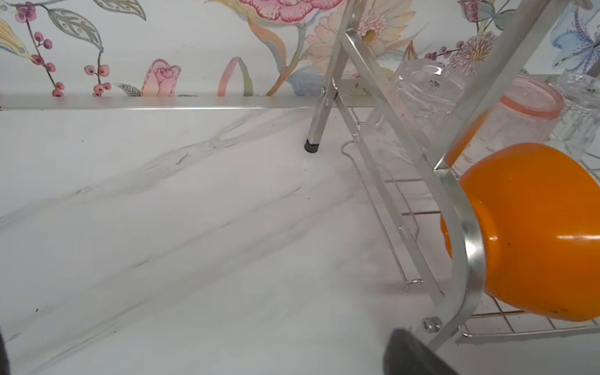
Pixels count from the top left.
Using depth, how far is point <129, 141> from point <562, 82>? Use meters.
~0.442 m
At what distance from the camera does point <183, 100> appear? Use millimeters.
Its depth is about 505 mm.
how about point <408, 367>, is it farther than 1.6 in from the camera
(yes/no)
Yes
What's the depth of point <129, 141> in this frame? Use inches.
Roughly 16.5 in.
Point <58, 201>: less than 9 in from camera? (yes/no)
No
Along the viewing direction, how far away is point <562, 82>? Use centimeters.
About 43.6 cm.
